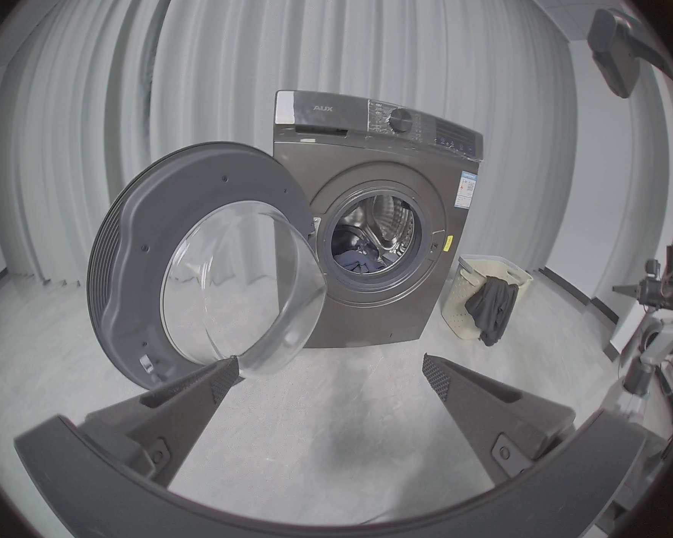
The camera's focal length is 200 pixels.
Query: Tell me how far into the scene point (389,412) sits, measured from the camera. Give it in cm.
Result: 57.3
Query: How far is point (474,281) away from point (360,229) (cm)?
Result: 56.0
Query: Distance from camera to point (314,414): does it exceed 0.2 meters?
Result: Yes
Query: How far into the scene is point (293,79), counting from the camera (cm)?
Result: 67.2
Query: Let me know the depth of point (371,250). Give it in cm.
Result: 92.6
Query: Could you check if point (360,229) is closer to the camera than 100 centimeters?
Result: Yes
